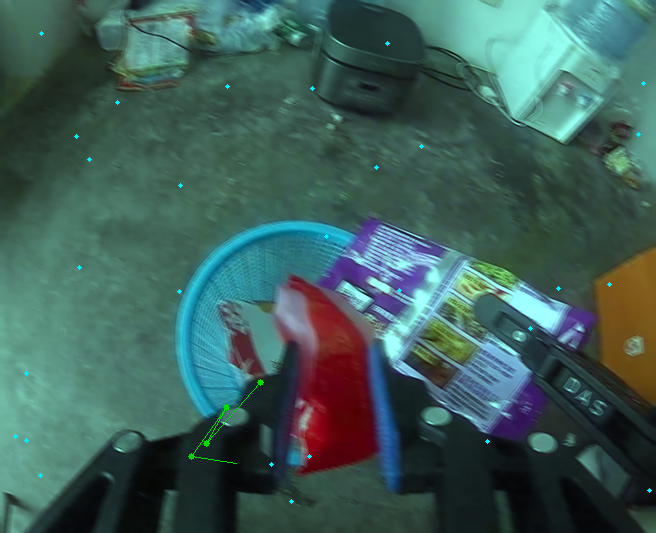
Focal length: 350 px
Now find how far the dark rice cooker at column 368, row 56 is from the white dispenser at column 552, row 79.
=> 63.6 cm
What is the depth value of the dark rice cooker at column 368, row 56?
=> 61.6 cm
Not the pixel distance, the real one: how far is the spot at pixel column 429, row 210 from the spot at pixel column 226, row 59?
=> 65.1 cm
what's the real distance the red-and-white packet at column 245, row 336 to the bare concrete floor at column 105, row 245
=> 35.4 cm
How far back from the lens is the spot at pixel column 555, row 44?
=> 72.7 cm
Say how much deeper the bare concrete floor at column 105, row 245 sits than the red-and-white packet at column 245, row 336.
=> 14.2 cm
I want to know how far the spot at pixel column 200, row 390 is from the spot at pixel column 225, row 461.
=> 26.0 cm
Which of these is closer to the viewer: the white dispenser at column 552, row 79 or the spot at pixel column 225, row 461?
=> the spot at pixel column 225, row 461
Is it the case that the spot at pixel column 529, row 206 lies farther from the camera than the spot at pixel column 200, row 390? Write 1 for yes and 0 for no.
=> 1
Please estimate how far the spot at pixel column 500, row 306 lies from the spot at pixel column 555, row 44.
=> 105.3 cm
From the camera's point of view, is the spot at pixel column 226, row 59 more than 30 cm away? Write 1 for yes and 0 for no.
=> 1
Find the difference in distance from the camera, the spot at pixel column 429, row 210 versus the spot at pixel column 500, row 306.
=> 54.2 cm
